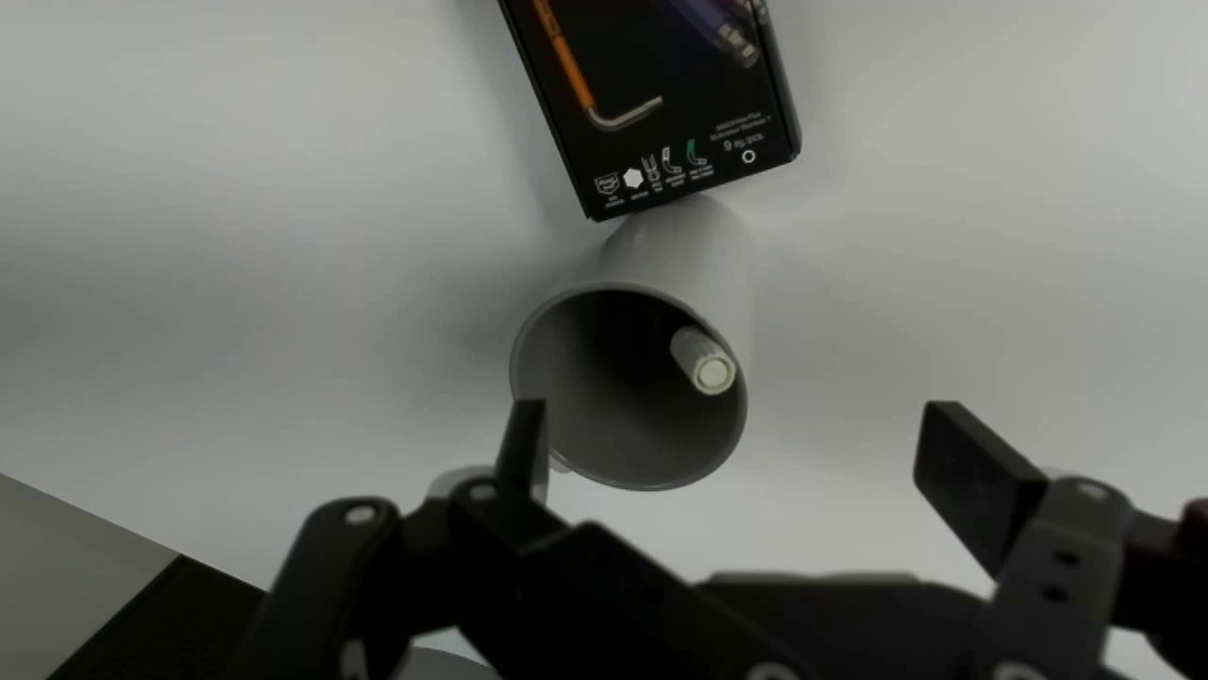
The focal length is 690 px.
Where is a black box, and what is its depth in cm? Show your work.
Location: (656, 72)
Opposite edges: (545, 111), (777, 49)
Size in pixels = √((777 − 545)² + (111 − 49)²) = 240 px
Physical size ≈ 9.7 cm
Distance = focal length × physical size ÷ size in pixels = 690 × 9.7 ÷ 240 = 27.9 cm
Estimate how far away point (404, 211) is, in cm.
37.8
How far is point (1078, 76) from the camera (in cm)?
26.9
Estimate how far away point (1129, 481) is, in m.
0.34
